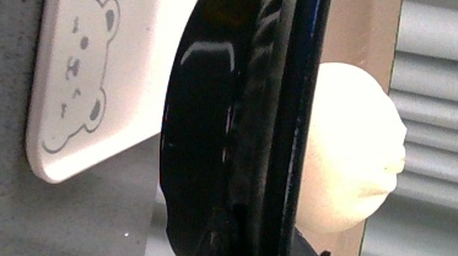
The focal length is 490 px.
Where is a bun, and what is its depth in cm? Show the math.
Pixel: (354, 143)
Endpoints: (344, 231), (367, 73)
Apparent size = √((367 − 344)² + (231 − 73)²) = 160 px
True size ≈ 5.1 cm
Distance = focal length × true size / apparent size = 490 × 5.1 / 160 = 15.6 cm
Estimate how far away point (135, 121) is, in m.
0.461
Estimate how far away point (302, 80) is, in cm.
7.1
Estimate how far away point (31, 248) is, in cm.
32.7
